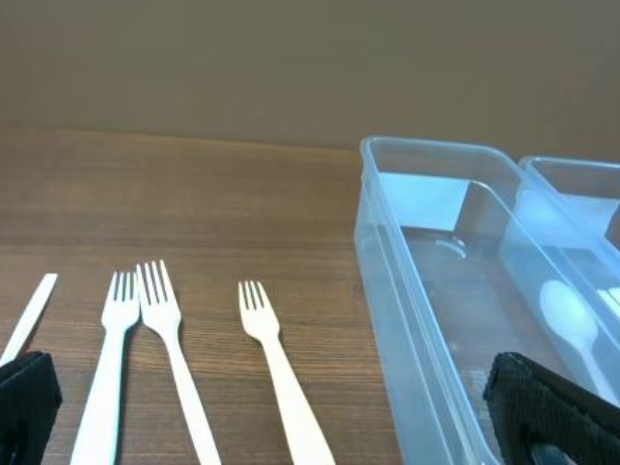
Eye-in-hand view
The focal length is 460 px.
The lateral offset of the white spoon at (572, 323) from the gripper fingertips is 0.217 m right.
The remaining forward travel before the fingers are even with the white spoon at (572, 323) is 0.192 m.
Looking down the gripper's axis, the fingertips are behind the container at (484, 265) by 0.290 m.
Compared with the jaws, the container at (484, 265) is off to the right.
